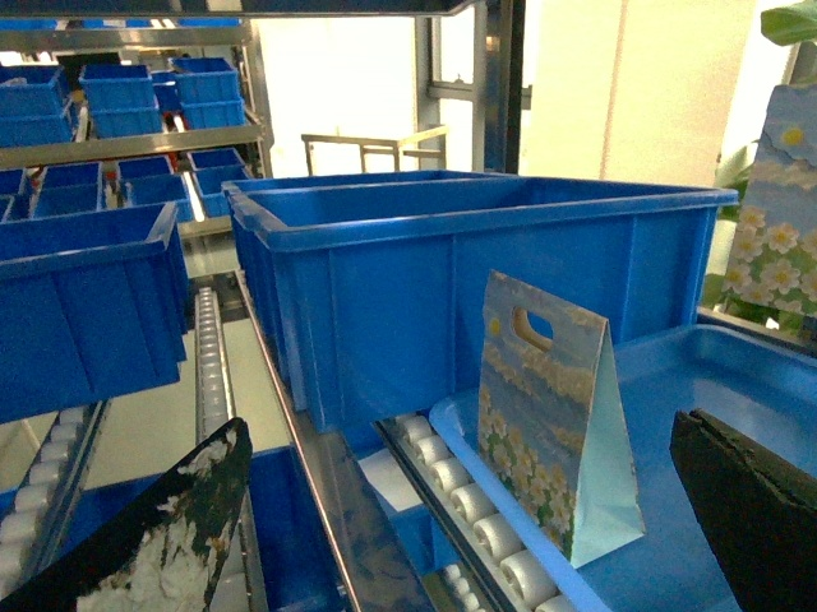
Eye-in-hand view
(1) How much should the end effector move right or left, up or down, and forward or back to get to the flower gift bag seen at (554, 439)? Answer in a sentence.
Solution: That's 7.2 cm right, 15.0 cm down and 15.5 cm forward.
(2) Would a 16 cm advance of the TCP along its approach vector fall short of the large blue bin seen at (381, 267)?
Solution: yes
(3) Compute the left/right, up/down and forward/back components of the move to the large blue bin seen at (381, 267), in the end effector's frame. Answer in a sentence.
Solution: In gripper coordinates, the offset from the fingertips to the large blue bin seen at (381, 267) is 3.8 cm left, 9.9 cm down and 29.0 cm forward.
